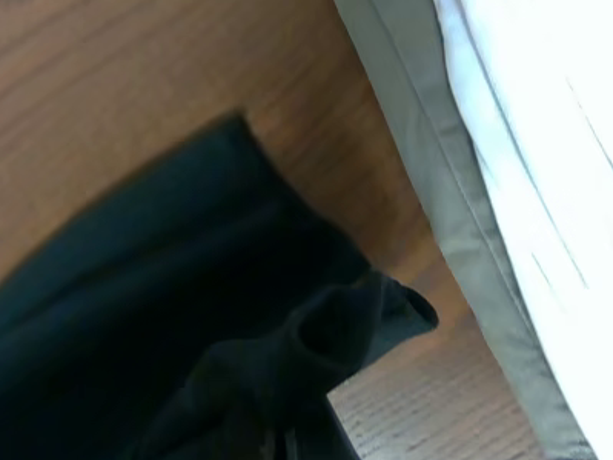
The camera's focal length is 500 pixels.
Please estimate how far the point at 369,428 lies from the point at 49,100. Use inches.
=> 9 in
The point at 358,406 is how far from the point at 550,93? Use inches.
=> About 6 in.
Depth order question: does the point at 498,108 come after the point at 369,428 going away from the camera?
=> no
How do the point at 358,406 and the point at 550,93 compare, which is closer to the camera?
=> Closer: the point at 550,93
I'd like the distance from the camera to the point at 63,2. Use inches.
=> Close to 10 in.
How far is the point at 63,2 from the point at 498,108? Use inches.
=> I get 9 in.
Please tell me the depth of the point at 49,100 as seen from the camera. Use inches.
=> Depth: 10 in.
